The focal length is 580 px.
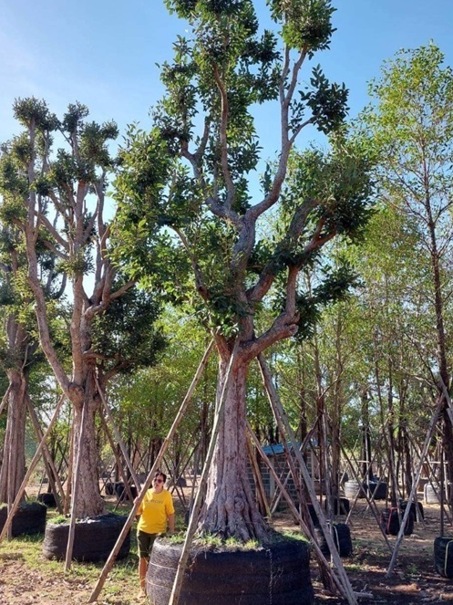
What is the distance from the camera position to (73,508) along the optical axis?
9.85 m

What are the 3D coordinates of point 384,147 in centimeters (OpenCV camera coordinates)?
(292, -286, 1089)

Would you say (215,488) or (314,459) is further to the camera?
(314,459)

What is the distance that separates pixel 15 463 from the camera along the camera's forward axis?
13.0m

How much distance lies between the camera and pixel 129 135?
8244mm

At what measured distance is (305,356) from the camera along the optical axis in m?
15.8

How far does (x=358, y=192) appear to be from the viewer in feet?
26.5

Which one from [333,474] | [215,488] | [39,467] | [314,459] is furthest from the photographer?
[39,467]

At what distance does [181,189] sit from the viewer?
28.5 ft

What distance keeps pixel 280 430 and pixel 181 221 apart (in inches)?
126

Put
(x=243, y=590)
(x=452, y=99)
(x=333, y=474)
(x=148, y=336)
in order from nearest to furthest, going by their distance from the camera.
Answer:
1. (x=243, y=590)
2. (x=452, y=99)
3. (x=148, y=336)
4. (x=333, y=474)

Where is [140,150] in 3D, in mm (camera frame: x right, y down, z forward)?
(-1168, -2074, 8083)

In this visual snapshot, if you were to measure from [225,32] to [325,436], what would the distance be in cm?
669

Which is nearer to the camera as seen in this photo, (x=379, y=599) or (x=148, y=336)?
(x=379, y=599)

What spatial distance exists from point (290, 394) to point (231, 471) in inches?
433

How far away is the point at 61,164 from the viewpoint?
1211 centimetres

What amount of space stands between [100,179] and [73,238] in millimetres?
1463

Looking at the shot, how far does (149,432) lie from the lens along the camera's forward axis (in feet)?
68.0

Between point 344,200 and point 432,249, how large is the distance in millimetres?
3268

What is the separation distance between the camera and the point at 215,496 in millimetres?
7487

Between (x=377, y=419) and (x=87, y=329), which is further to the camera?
(x=377, y=419)

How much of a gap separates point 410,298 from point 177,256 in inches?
207

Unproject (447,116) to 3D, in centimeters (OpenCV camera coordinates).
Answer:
(401, -338, 1069)
